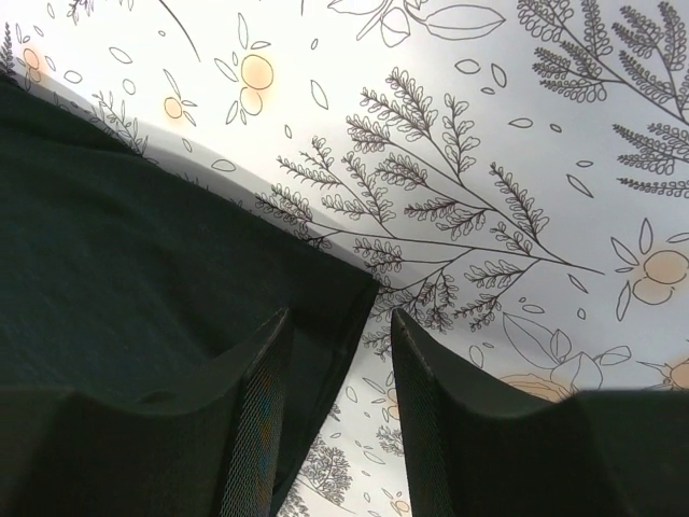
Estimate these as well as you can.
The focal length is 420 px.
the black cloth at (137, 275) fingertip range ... 113 millimeters
